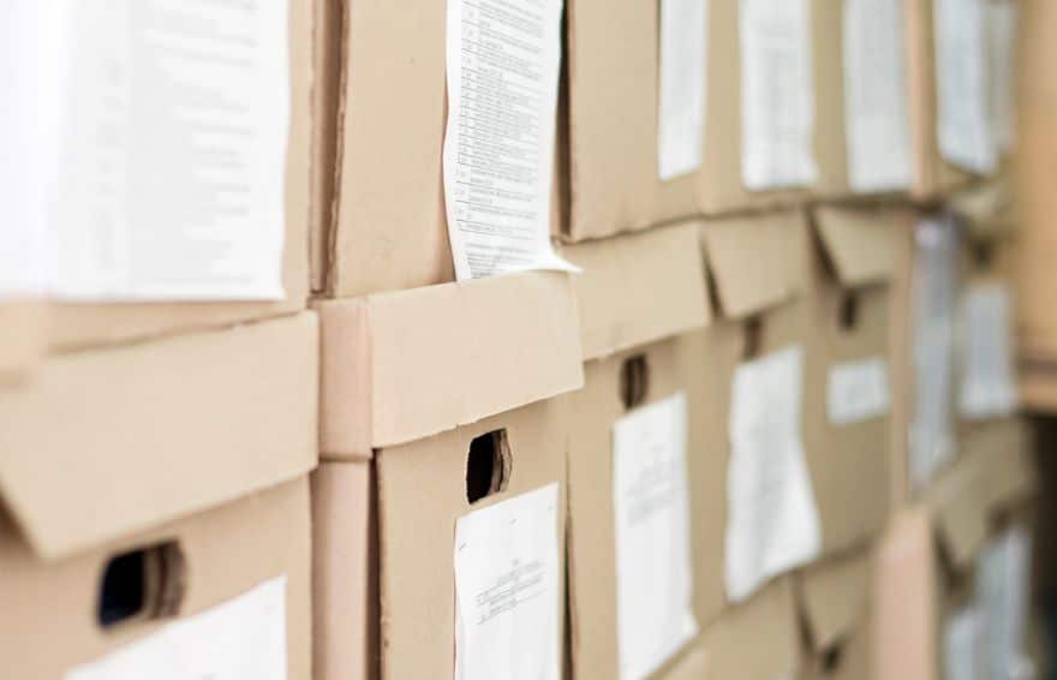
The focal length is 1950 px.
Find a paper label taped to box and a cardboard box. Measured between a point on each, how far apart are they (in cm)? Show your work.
Paper label taped to box: pixel (769, 473), depth ≈ 166.9 cm
Cardboard box: pixel (758, 406), depth ≈ 164.0 cm
Offset across the image ≈ 6.0 cm
Depth offset = 166.9 − 164.0 = 2.9 cm
Total distance = √(offset across the image² + depth offset²) = √(6.0² + 2.9²) = 6.7 cm
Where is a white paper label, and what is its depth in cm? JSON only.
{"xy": [932, 349], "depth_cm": 204.0}
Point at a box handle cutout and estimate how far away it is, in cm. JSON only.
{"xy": [142, 585], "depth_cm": 109.5}
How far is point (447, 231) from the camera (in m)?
1.211
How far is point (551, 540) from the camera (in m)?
1.304
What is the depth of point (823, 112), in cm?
171.3
